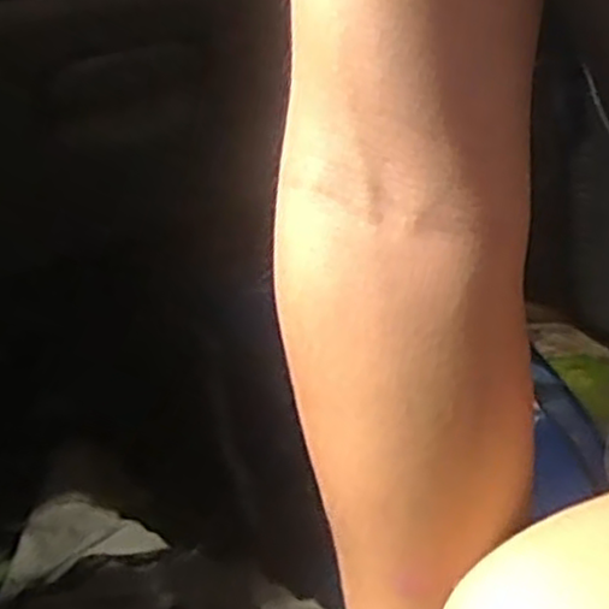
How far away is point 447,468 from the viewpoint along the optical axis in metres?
0.285

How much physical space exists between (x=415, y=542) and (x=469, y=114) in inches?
5.45

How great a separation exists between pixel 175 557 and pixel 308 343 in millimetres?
565

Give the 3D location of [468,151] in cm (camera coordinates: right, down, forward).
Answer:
(5.0, -4.6, 26.1)

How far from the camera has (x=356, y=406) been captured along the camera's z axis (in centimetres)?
28.7

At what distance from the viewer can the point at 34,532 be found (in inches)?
31.10

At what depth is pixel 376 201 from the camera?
274 millimetres

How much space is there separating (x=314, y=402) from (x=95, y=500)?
57.4 centimetres

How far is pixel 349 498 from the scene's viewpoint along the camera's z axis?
0.977ft

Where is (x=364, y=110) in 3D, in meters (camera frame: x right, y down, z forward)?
(0.018, -0.059, 0.263)

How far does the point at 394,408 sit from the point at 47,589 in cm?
57.3

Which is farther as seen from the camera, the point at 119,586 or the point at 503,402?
the point at 119,586

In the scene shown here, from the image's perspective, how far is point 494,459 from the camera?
29.1cm

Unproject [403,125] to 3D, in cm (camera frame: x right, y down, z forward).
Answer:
(3.0, -5.3, 26.0)

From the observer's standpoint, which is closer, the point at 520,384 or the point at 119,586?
the point at 520,384

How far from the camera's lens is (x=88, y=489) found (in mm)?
821

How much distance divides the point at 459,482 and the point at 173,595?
53.6 cm

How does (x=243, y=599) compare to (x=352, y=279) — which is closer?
(x=352, y=279)

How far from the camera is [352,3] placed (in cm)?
25.0

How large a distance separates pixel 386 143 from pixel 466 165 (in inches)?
0.98

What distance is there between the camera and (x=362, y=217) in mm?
278
